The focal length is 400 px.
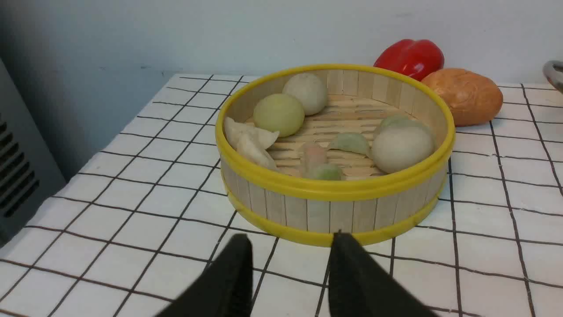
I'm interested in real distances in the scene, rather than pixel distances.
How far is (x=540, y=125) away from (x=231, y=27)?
0.40 m

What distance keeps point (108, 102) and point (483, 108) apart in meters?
0.58

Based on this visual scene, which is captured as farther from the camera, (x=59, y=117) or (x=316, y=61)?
(x=59, y=117)

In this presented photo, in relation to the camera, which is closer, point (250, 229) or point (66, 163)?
point (250, 229)

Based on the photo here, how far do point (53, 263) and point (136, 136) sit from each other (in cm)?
18.8

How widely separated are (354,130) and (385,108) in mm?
56

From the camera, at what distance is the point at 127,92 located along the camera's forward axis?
2.179 ft

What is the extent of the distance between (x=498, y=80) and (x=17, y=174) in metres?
0.69

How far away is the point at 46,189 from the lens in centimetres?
65.8

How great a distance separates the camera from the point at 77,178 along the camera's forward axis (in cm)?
41.7

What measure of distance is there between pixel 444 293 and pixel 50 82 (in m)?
0.69

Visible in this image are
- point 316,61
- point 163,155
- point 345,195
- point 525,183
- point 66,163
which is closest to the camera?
point 345,195

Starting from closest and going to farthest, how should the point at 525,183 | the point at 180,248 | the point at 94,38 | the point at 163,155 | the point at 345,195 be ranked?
the point at 345,195 → the point at 180,248 → the point at 525,183 → the point at 163,155 → the point at 94,38

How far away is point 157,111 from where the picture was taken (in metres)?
0.52

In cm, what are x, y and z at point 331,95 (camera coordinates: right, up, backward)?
(5.7, 8.0, -46.7)

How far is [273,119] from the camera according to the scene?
0.39 m

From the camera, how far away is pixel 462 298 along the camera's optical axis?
28.3cm

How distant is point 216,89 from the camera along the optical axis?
1.832ft

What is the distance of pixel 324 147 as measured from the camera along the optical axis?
39.8 centimetres

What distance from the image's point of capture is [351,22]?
0.52 meters

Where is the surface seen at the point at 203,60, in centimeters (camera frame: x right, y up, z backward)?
(-12.0, 15.6, -59.8)

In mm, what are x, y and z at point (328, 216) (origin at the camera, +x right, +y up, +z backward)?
(35, -40, -304)

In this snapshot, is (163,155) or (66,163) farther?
(66,163)
